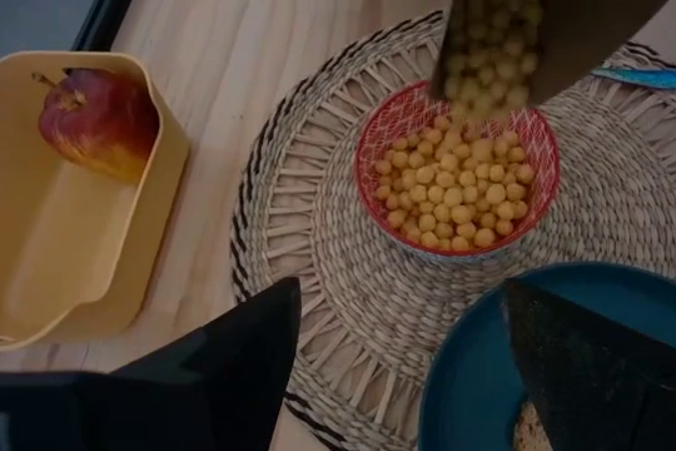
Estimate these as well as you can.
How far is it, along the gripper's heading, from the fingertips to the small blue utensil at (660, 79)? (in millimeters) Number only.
226
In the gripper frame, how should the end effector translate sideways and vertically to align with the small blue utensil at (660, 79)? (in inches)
right: 8.1; up: 2.3
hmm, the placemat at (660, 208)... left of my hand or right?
right
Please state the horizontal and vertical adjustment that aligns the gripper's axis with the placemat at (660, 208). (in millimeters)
right: 186; down: 25
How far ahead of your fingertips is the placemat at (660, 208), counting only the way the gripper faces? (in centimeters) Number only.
16.7
